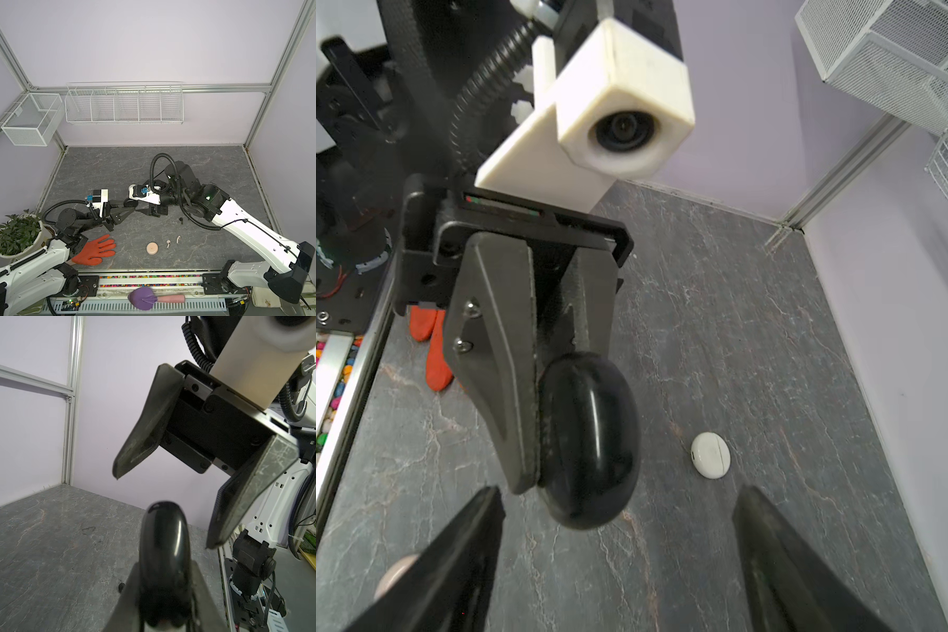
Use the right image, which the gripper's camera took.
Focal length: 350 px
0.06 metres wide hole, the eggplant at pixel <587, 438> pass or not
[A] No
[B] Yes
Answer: [B]
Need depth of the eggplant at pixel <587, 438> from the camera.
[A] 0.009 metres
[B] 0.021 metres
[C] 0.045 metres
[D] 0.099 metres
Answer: [D]
